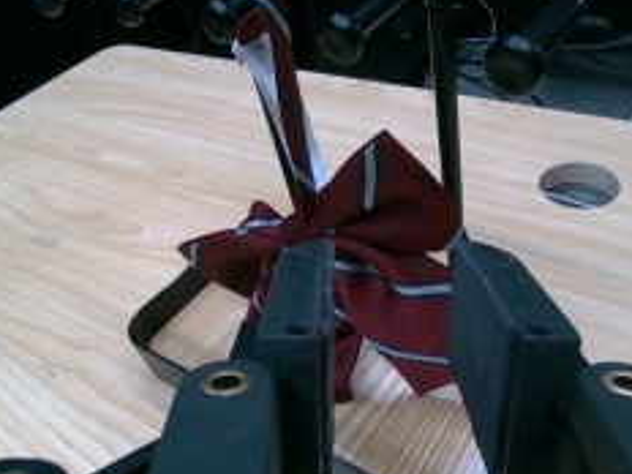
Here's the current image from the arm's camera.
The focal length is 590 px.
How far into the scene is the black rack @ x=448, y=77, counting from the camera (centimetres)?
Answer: About 20.1 cm.
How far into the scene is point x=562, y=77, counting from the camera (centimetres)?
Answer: About 171.1 cm.
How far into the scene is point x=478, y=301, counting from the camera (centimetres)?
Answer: About 9.3 cm.
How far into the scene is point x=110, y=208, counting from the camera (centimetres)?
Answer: About 45.1 cm.
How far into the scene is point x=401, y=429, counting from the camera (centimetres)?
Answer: About 25.9 cm.
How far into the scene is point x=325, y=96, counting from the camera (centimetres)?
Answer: About 52.0 cm.
